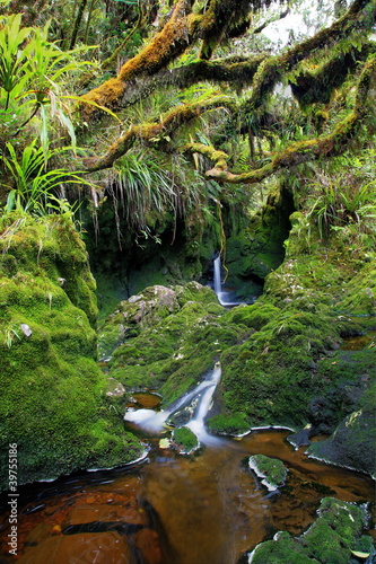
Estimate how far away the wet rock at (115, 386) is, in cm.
292.0
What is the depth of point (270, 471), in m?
2.422
